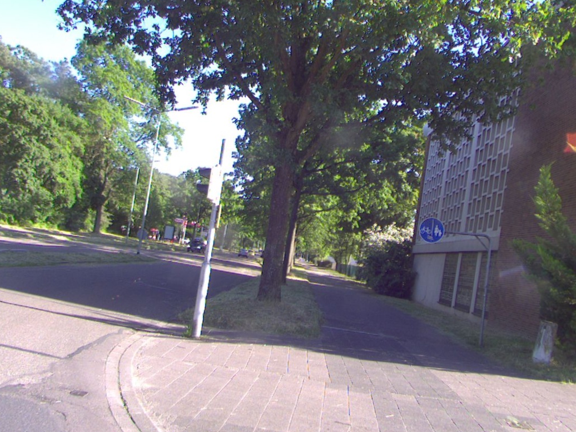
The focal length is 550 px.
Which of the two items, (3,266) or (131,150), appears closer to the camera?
(3,266)

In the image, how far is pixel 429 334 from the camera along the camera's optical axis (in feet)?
48.1

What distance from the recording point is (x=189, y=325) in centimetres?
1101

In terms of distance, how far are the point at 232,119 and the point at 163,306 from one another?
484 centimetres

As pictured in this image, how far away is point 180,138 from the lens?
68.6 m

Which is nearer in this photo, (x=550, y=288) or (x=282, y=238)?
(x=550, y=288)

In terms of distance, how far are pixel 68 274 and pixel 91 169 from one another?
169 feet

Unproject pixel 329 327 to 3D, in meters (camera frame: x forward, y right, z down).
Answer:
(13.25, 1.01, 2.62)

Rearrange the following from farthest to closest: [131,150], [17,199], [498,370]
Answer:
1. [131,150]
2. [17,199]
3. [498,370]

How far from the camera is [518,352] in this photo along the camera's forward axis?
38.4 ft

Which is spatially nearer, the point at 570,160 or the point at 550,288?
the point at 550,288

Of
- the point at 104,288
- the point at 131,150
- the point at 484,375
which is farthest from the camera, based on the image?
the point at 131,150

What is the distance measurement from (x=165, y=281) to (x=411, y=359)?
42.3 ft

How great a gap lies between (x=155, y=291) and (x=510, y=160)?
42.0 ft

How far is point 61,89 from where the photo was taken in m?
71.8

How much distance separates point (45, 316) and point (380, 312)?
13.2m

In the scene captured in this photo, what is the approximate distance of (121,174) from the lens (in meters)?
72.5

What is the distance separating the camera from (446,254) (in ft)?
84.4

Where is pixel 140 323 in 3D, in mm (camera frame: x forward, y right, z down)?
(10357, -2813, 1974)

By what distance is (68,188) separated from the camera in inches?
2192

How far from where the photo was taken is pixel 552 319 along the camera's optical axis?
11.9m

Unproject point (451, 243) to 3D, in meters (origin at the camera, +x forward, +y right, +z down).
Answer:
(24.64, 7.35, 1.22)

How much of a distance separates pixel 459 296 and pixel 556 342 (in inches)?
491
